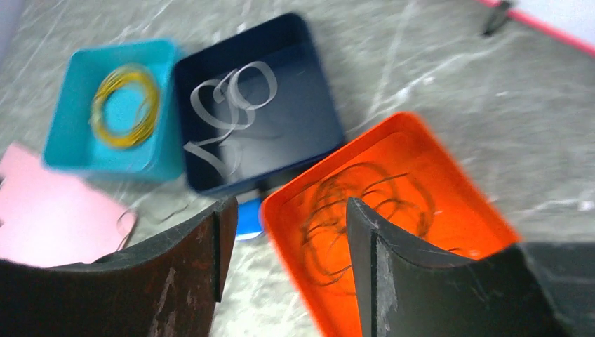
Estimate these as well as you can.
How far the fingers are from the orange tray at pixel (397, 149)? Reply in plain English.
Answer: About 22.4 cm straight-line.
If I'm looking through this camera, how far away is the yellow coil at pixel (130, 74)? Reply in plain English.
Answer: It's about 46.0 cm away.
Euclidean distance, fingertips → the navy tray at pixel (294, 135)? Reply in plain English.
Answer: That's about 23.6 cm.
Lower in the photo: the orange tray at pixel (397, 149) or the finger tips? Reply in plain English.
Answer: The finger tips are lower in the photo.
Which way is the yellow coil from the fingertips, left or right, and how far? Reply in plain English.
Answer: Roughly 25.8 cm left.
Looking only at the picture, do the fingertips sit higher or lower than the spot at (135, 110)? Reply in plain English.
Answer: The fingertips are lower in the picture.
